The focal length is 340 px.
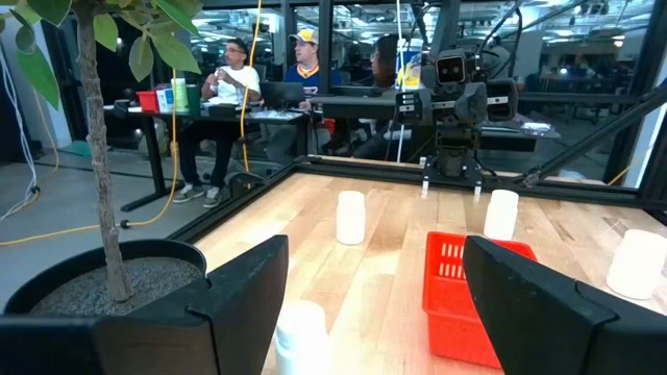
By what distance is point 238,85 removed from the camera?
7.509 ft

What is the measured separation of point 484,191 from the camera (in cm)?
72.9

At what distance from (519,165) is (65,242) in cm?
248.2

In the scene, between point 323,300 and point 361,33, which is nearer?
point 323,300

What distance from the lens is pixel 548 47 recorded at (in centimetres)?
320.8

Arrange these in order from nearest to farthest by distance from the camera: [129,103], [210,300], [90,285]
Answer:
[210,300], [90,285], [129,103]

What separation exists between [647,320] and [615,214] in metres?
0.745

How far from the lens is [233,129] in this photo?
2475 mm

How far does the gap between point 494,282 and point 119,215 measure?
2863 mm

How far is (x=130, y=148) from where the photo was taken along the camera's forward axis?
3876 millimetres

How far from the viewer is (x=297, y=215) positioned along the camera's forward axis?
1.979ft

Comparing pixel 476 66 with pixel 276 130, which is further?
pixel 276 130

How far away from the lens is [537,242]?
522 millimetres

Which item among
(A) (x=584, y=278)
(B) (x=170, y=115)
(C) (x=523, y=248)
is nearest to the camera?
(C) (x=523, y=248)

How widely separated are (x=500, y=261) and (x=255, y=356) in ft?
0.210

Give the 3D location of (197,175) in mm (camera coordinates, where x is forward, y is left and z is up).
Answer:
(2709, 1121, 124)

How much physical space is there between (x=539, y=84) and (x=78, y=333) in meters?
3.975

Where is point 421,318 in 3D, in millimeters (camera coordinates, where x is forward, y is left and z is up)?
(359, -91, -136)

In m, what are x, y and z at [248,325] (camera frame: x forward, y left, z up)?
(0.075, 0.020, -0.030)

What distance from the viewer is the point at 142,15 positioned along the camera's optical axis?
22.6 cm

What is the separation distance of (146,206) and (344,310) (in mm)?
2675

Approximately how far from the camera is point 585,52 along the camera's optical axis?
3.114m

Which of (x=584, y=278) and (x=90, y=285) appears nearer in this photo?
(x=90, y=285)
